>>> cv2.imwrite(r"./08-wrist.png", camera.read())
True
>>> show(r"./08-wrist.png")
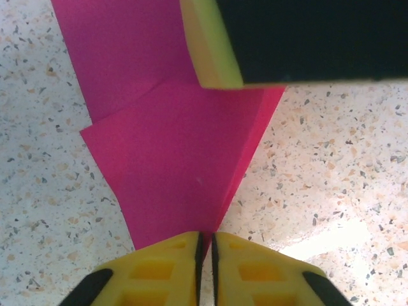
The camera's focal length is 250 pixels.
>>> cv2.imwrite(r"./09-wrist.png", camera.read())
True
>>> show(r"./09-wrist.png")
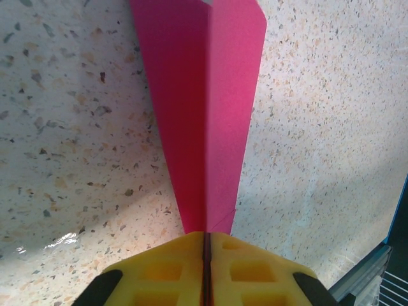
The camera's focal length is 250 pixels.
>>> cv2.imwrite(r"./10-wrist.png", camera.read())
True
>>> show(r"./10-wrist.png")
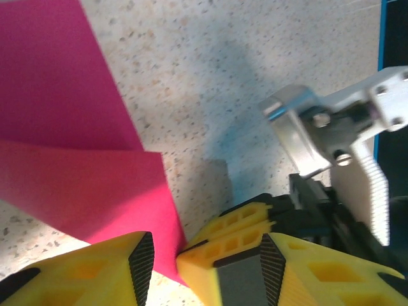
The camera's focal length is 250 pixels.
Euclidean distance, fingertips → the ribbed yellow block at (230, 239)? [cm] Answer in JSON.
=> {"answer_cm": 4.8}
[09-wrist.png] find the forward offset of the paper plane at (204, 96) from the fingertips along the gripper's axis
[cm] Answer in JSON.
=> {"answer_cm": 2.0}
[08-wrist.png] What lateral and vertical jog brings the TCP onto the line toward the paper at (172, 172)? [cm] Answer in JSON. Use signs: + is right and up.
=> {"right_cm": -1.5, "up_cm": 1.8}
